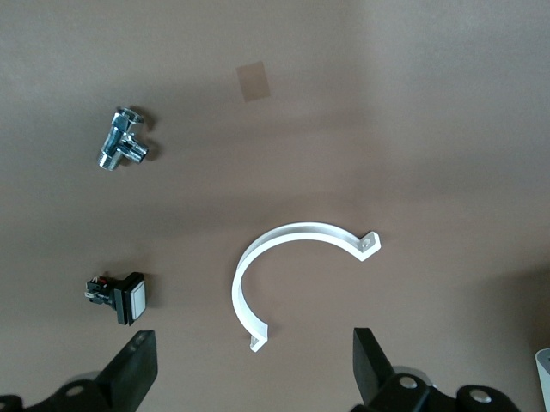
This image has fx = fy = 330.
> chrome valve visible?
Yes
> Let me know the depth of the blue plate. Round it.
I don't see a blue plate.
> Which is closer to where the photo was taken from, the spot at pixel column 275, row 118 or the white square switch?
The spot at pixel column 275, row 118, I think.
